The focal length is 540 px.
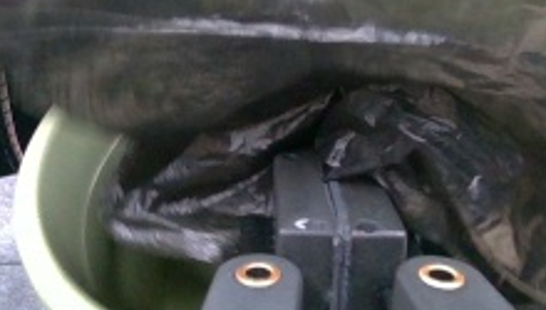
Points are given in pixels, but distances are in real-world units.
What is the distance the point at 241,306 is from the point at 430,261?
0.028 meters

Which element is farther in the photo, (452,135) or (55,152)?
(55,152)

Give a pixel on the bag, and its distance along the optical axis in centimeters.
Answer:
(433, 159), 10.4 centimeters

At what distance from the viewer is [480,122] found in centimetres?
11.2

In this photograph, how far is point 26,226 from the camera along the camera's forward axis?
162mm

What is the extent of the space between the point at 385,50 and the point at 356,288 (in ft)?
0.163

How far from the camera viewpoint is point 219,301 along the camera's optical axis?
69 millimetres

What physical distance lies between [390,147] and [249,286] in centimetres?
4.6

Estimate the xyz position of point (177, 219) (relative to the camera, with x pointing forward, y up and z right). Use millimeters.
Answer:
(126, -15, -22)

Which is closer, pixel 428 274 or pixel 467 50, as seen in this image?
pixel 428 274

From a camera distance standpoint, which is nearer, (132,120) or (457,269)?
(457,269)

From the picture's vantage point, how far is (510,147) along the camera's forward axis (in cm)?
11.2

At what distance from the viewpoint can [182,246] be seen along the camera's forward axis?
0.395ft

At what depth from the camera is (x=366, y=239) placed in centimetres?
8.0

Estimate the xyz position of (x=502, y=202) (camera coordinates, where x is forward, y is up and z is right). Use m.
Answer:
(0.107, -0.009, 0.045)

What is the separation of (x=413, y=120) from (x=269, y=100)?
0.032m

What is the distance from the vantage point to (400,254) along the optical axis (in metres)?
0.081

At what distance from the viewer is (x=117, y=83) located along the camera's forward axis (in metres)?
0.126
